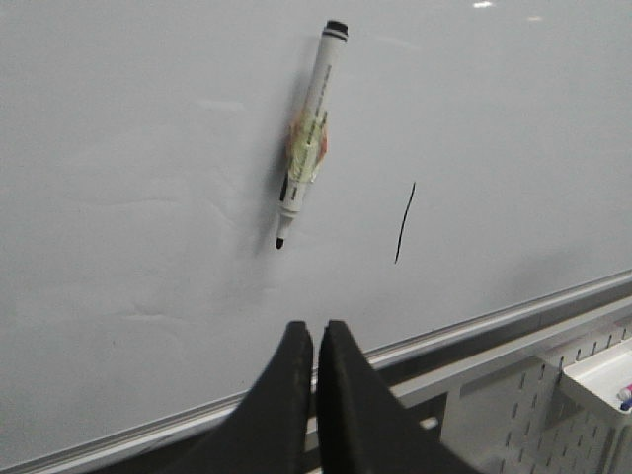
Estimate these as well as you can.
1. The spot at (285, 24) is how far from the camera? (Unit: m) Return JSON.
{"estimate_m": 0.279}
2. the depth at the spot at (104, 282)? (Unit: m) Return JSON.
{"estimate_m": 0.266}
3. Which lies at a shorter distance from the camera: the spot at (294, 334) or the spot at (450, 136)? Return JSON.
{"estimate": "spot at (294, 334)"}
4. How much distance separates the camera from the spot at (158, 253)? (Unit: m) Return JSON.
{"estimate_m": 0.277}
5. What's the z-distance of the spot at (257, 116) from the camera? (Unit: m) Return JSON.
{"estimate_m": 0.285}
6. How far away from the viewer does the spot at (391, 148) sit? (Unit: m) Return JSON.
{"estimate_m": 0.352}
